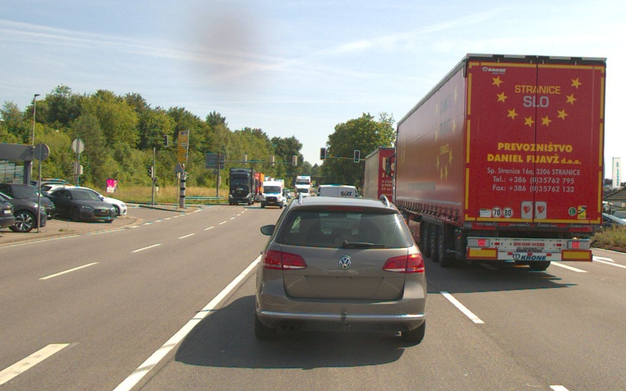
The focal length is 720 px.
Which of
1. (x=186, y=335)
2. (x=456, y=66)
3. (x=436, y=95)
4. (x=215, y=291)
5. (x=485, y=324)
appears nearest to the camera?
(x=186, y=335)

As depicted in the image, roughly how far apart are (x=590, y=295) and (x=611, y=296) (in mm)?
324

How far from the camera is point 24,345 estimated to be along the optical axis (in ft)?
25.0

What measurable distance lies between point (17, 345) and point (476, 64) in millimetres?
8700

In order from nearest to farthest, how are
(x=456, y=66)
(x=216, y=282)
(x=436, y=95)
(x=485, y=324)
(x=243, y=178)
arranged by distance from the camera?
(x=485, y=324), (x=216, y=282), (x=456, y=66), (x=436, y=95), (x=243, y=178)

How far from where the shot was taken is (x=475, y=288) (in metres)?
12.4

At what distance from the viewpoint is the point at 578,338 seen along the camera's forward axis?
25.4 ft

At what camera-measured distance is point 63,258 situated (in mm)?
17468

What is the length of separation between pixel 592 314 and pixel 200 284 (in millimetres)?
6223

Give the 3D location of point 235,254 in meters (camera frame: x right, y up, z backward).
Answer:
(-1.92, -1.40, -18.13)

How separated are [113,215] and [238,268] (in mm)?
21594

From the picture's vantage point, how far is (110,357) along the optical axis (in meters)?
6.85

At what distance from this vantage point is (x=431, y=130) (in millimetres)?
17797

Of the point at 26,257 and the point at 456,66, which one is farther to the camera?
the point at 26,257

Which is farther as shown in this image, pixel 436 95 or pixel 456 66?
pixel 436 95

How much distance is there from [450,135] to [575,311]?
5883 millimetres

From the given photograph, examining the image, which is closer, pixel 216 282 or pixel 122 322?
pixel 122 322

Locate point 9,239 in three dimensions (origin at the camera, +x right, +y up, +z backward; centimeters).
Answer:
(-914, -125, -2244)

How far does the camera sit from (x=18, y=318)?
30.0ft

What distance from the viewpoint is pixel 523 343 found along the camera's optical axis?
7463 millimetres

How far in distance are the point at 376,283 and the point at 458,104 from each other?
8016 millimetres

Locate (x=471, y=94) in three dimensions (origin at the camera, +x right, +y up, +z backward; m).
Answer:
(2.76, 1.68, -12.46)

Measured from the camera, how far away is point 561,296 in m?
11.2
